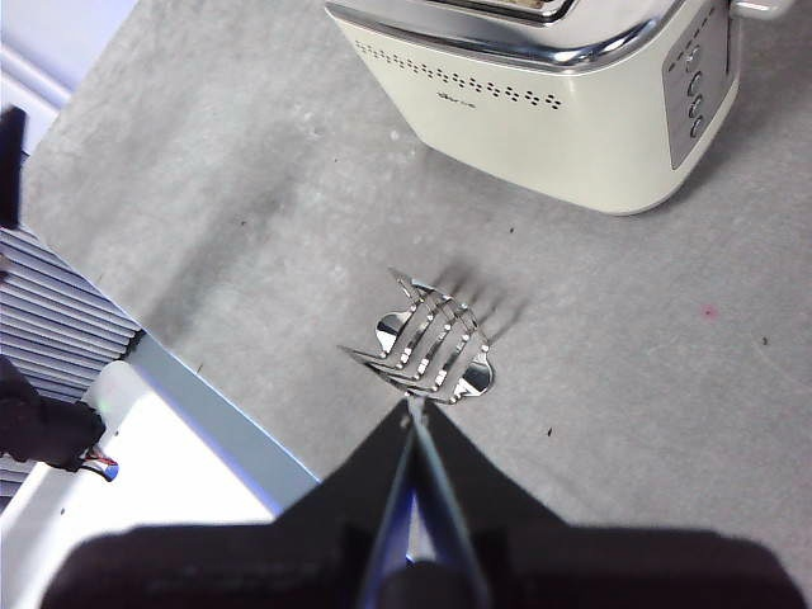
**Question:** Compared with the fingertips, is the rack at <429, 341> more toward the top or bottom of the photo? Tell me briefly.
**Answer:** The rack at <429, 341> is nearer the top of the photo than the fingertips.

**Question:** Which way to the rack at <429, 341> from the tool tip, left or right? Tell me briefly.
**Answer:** Easy: right.

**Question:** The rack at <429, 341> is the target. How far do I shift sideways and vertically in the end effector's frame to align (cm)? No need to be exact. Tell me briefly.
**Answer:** You'd move 1 centimetre to the right and 13 centimetres down.

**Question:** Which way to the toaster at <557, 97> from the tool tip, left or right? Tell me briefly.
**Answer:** Easy: right.

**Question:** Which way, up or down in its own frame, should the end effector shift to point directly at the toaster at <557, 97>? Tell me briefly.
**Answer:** The gripper should go up.

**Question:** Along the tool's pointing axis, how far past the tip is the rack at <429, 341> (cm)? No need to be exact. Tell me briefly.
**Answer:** 32 centimetres or so.

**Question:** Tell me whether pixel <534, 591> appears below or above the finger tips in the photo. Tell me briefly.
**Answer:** Pixel <534, 591> appears below the finger tips in the photo.

